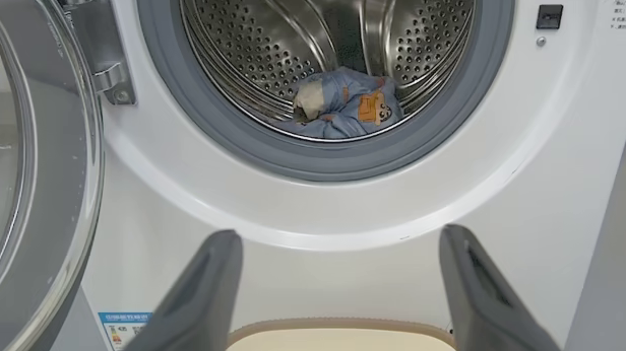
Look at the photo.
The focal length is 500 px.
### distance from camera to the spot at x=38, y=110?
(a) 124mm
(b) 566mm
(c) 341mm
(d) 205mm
c

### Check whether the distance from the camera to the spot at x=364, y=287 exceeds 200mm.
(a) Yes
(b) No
a

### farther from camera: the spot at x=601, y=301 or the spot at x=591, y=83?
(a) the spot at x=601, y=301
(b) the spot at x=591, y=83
a

